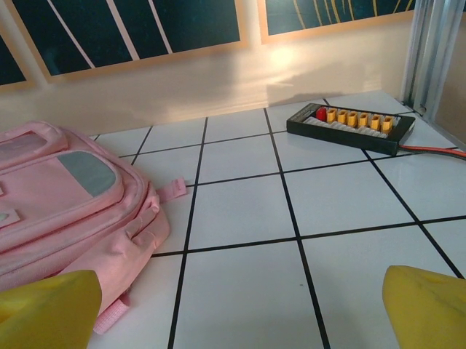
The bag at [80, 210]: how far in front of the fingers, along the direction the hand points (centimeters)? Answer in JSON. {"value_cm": 12.5}
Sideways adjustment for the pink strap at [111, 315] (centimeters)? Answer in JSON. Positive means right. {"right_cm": -9.0}
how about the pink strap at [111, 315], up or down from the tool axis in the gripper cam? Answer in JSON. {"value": "down"}
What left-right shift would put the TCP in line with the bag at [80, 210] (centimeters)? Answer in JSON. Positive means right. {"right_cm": -12.5}
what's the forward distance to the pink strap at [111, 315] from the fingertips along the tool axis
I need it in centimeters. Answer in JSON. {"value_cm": 7.1}
